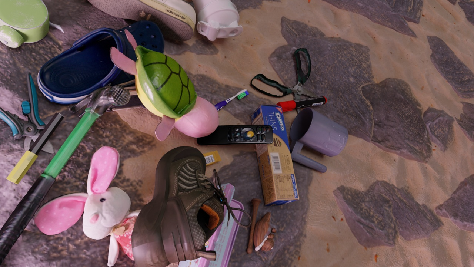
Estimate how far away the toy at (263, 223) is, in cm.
64.9
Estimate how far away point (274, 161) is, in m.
0.686
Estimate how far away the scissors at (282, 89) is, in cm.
84.3
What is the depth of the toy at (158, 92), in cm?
58.9
